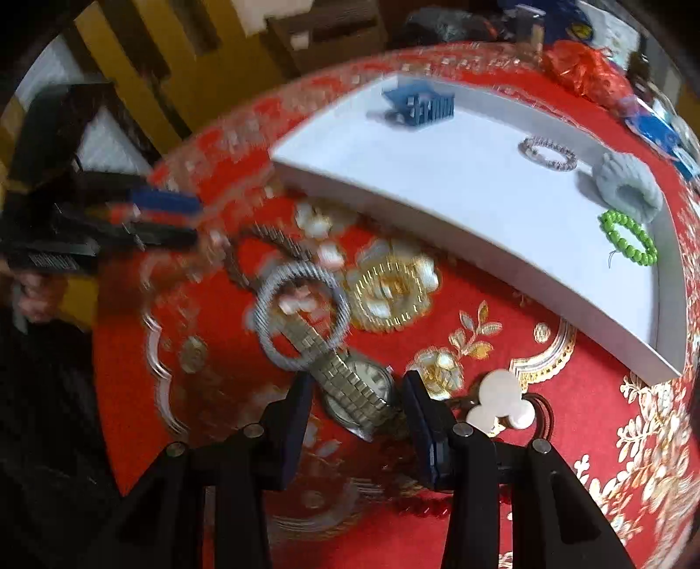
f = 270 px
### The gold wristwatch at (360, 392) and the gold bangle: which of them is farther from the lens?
gold bangle

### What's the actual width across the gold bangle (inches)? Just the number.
1.7

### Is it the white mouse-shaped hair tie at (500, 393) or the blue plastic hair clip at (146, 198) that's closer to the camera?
white mouse-shaped hair tie

